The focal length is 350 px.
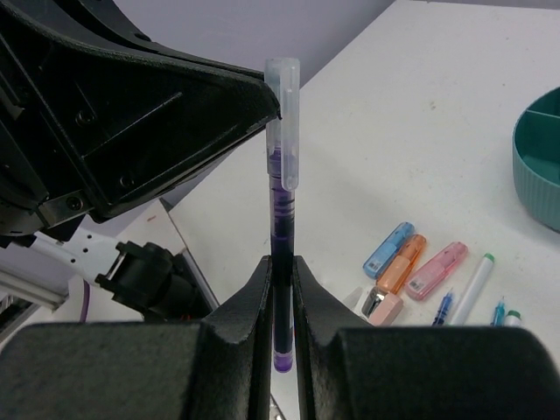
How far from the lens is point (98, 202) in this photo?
0.14 metres

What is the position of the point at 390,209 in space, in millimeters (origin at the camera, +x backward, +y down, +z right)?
(-476, -8, 143)

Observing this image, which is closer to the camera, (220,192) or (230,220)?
(230,220)

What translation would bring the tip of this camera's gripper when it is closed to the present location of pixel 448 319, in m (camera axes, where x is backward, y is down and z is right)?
(-0.215, 0.094, 0.173)

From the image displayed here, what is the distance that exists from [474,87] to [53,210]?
58.1 centimetres

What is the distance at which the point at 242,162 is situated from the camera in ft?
2.30

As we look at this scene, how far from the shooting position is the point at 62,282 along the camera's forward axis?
0.73 metres

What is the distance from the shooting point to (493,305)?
13.90 inches

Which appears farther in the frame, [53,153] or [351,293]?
[351,293]

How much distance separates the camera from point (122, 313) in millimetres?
607

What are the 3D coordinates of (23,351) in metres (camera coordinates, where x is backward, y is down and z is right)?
(-0.032, 0.013, -0.025)

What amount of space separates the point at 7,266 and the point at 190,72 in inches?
29.92

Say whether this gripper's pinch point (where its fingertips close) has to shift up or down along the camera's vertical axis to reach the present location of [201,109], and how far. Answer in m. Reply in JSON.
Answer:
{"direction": "up", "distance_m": 0.054}

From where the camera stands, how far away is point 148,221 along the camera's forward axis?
0.73m

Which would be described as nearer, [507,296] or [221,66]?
[221,66]

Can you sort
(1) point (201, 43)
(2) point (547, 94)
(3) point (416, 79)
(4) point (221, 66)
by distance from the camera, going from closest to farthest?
(4) point (221, 66)
(2) point (547, 94)
(3) point (416, 79)
(1) point (201, 43)

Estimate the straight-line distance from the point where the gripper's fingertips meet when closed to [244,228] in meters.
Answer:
0.45

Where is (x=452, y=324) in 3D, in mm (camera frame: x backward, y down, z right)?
(-355, 113, 172)

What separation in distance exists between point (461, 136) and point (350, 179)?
6.65 inches

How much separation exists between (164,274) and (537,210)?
45.2cm

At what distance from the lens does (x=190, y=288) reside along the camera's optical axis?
529mm

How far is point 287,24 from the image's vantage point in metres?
0.71

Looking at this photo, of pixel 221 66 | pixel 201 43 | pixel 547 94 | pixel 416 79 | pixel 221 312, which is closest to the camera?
pixel 221 312

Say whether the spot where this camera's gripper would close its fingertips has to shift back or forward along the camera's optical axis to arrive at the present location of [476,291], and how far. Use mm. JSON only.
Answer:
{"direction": "forward", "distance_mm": 215}

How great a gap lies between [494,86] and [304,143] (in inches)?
12.41

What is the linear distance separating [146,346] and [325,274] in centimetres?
44.5

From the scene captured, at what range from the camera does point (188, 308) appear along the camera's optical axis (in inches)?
20.34
